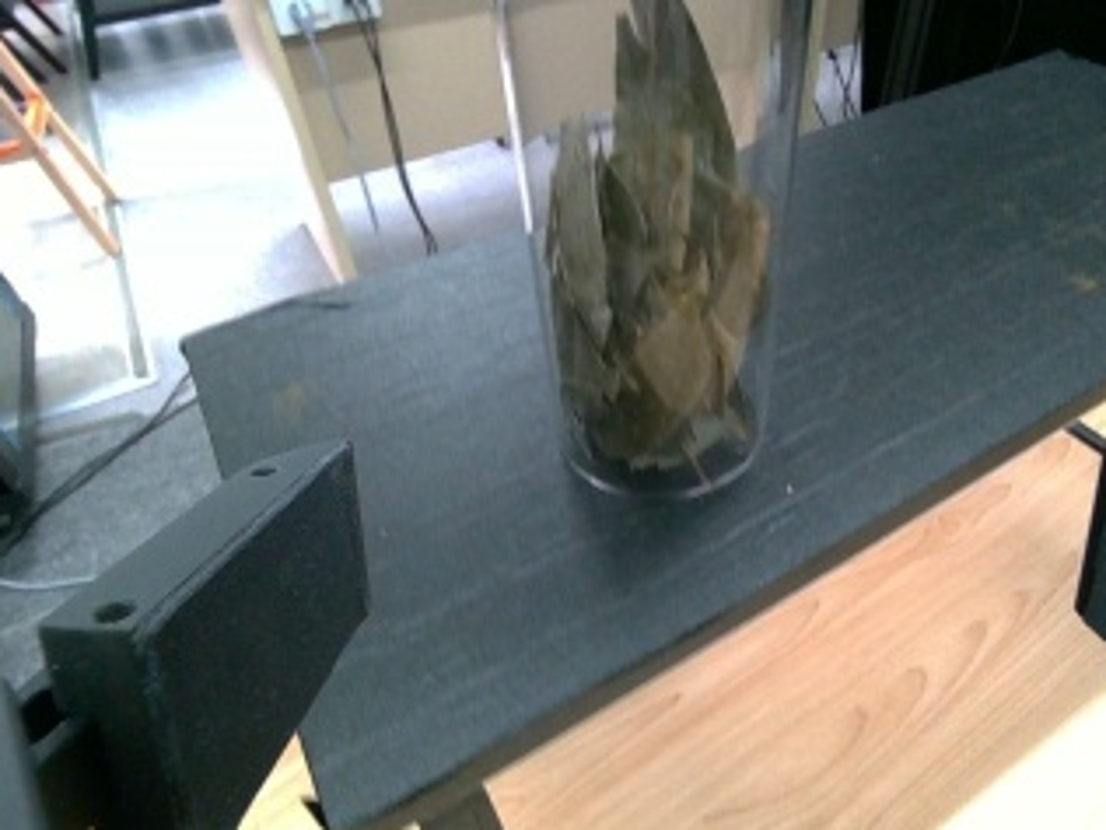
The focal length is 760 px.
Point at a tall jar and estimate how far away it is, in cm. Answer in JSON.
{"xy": [652, 82], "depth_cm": 15.5}
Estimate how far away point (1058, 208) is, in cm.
33.2
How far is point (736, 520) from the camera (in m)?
0.214
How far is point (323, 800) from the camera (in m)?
0.162
